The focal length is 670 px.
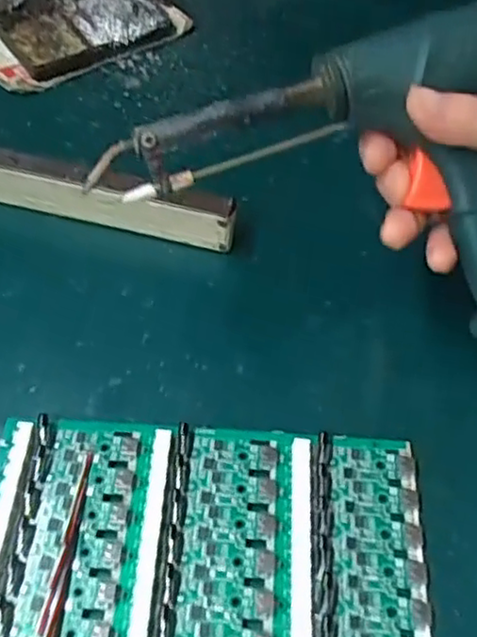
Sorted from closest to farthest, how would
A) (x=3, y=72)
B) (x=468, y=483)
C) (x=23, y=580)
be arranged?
1. (x=23, y=580)
2. (x=468, y=483)
3. (x=3, y=72)

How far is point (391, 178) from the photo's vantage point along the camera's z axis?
0.305m

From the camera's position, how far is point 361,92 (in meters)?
0.285

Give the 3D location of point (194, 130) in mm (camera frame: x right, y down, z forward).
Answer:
(-18, -78, 282)

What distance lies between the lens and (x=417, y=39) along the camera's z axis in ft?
0.932

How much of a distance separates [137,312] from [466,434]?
0.577 ft

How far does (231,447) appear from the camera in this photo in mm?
306

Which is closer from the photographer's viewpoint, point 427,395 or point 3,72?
point 427,395

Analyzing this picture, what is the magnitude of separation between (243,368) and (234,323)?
2.8 centimetres

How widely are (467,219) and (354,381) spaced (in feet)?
0.309

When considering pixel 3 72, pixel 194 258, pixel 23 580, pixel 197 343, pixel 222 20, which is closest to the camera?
pixel 23 580

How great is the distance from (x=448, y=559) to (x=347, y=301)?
5.58 inches

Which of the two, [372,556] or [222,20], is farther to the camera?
[222,20]

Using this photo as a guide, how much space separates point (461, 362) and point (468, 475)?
61 mm

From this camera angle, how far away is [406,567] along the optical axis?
27.7 centimetres

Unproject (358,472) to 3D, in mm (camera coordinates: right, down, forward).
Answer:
(55, 70, 303)

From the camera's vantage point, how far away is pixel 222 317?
0.354m

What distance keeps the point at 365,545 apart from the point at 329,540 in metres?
0.016

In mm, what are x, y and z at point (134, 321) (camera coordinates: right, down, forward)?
(-54, 2, 350)

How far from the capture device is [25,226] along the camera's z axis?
1.287 feet

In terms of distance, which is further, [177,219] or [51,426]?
[177,219]

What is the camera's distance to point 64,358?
0.336 metres

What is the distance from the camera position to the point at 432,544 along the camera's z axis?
285mm
